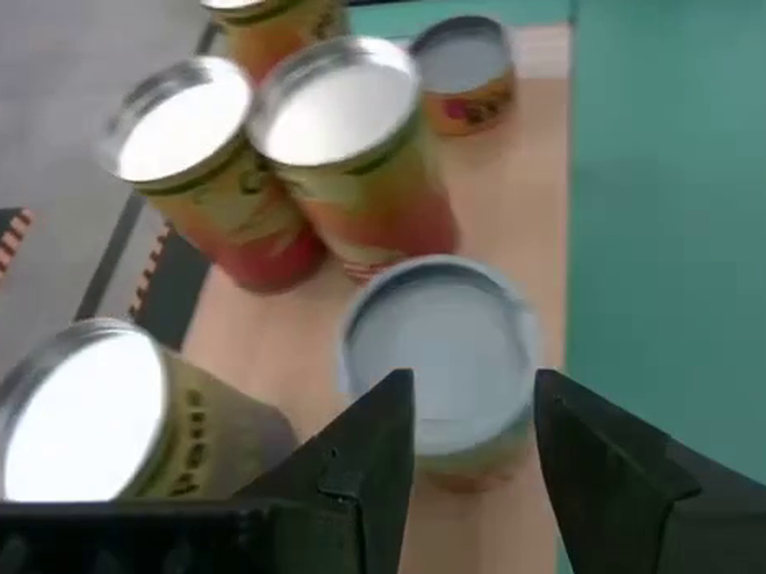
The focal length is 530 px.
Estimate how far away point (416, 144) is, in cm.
20.1
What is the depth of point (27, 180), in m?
1.947
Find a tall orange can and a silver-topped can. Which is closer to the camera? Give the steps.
Tall orange can: pixel (341, 133), depth: about 19.2 cm
Silver-topped can: pixel (118, 426), depth: about 15.7 cm
Depths: 15.7 < 19.2
Answer: silver-topped can
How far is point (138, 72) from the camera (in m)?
2.107
